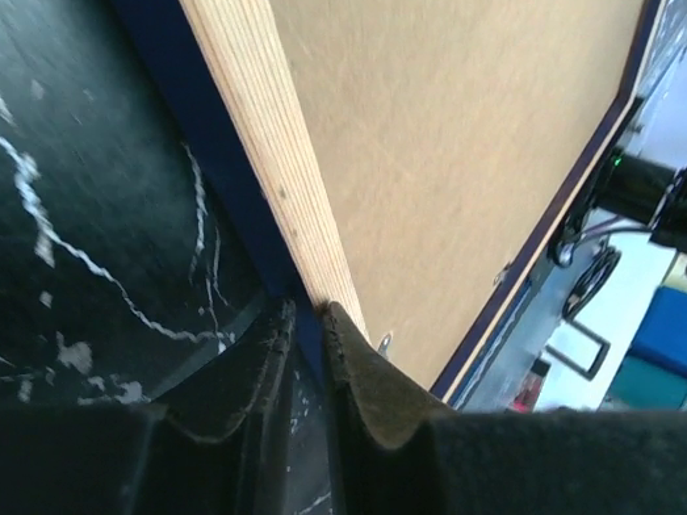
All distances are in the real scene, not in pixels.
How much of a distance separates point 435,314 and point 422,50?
0.163 m

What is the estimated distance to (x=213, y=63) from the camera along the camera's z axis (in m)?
0.090

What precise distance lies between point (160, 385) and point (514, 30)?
0.589ft

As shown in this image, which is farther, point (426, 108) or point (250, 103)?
point (426, 108)

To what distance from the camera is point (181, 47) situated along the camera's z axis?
87 millimetres

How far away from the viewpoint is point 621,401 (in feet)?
7.962

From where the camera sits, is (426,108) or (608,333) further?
(608,333)

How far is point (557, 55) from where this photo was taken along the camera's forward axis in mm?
280

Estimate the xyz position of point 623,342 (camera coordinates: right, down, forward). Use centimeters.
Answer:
(112.6, 34.0, 235.2)

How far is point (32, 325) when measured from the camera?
9.7cm

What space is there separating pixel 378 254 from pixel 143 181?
0.355 feet

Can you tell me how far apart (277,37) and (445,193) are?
142mm

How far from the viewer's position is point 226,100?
95mm

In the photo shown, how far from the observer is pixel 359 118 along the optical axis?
0.149 m

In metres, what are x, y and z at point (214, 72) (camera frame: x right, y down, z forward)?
(-0.021, -0.030, 0.091)

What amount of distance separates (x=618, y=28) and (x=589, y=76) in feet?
0.132

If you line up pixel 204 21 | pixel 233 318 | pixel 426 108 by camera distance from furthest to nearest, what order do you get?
pixel 426 108 > pixel 233 318 > pixel 204 21

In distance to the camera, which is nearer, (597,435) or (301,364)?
(597,435)

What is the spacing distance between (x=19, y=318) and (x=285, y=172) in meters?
0.057

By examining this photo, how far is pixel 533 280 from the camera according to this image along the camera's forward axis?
55.0cm

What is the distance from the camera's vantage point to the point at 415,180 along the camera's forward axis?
7.81 inches

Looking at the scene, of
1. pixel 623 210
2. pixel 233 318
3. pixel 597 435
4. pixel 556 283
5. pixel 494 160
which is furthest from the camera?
pixel 556 283

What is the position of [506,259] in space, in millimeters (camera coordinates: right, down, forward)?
(107, 1, 382)
